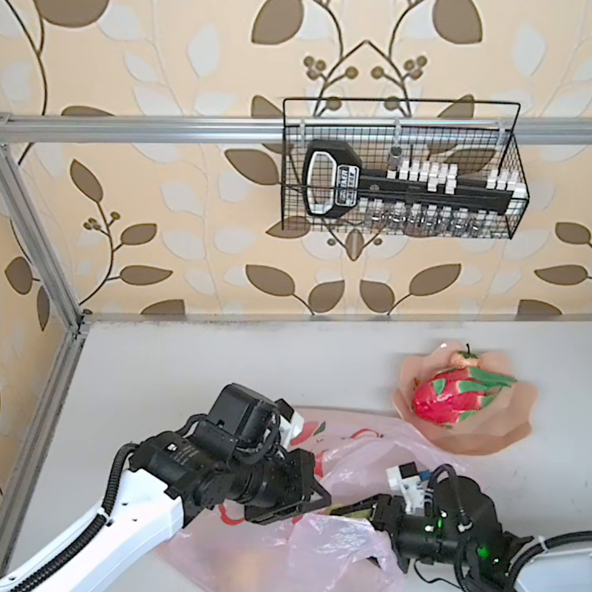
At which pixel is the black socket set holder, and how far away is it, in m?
(337, 182), 0.856 m
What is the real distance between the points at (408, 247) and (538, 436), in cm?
42.7
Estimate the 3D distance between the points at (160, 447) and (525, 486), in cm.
66.5
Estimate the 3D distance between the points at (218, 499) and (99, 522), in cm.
12.4
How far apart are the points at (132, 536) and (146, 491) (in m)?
0.044
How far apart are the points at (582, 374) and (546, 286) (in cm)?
19.7
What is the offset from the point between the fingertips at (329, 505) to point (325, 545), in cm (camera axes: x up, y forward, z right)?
-3.6, -5.4, -0.5
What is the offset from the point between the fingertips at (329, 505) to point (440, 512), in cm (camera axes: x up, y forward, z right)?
0.5, -6.4, 13.1
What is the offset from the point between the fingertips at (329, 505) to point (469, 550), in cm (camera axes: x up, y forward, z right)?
-4.0, -6.2, 16.5
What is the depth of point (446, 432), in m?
1.023
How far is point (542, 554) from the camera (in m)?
0.629
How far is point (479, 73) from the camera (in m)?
0.880
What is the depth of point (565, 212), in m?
1.073
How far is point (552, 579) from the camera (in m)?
0.610
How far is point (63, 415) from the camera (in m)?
1.096
